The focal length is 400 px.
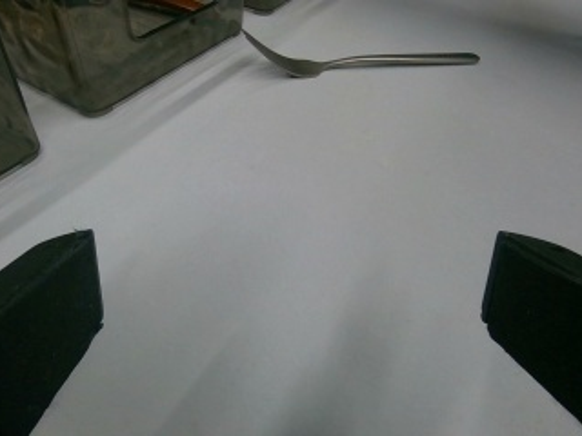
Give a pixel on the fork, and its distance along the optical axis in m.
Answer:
(362,60), 0.290 m

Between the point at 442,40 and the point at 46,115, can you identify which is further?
the point at 442,40

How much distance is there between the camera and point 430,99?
273 millimetres

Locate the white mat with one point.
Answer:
(308, 209)

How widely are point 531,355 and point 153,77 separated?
0.231 m

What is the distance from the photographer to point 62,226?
0.162m

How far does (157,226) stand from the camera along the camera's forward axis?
0.169 meters

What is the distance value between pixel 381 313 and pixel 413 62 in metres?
0.214

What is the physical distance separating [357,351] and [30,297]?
113mm

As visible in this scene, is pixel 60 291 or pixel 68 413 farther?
pixel 68 413

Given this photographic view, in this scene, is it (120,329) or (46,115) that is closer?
(120,329)

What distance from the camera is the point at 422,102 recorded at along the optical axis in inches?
10.56

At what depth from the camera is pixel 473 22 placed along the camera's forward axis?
14.60 inches

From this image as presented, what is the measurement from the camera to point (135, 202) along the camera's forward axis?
0.578 feet

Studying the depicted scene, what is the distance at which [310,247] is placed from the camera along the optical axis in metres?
0.174

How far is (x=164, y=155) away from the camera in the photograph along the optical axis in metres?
0.200

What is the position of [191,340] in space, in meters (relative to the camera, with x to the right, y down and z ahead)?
(-0.036, 0.044, 0.139)

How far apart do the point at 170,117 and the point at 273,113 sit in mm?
61

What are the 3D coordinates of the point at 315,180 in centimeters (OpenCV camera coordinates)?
(1.2, -1.9, 20.4)
